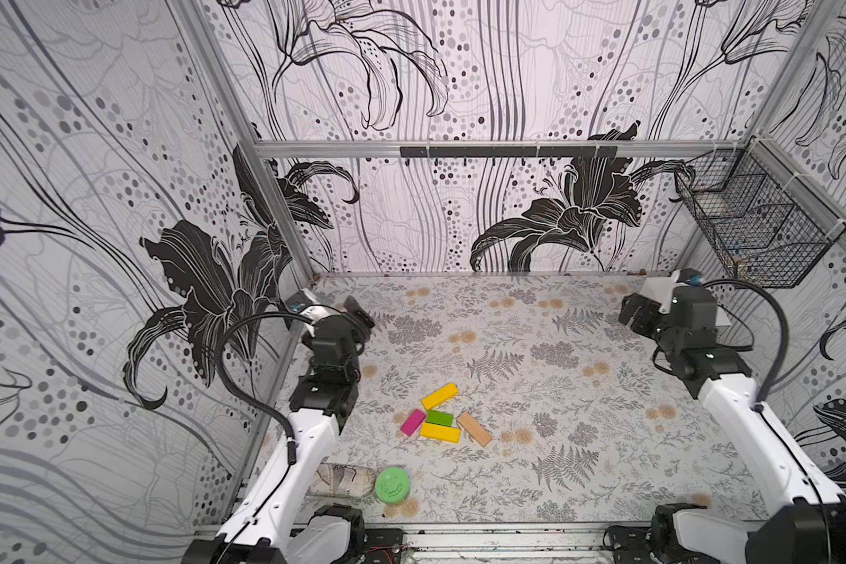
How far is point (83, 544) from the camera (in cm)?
56.3
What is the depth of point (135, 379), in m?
0.638
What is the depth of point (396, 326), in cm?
110.9
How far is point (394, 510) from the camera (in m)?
0.804
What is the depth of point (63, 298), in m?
0.521
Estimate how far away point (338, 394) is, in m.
0.567
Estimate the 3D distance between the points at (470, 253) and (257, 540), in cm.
94.3
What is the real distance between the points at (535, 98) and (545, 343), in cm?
60.6
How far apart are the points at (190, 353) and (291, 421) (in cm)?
39.3
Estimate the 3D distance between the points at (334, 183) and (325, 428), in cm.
72.7
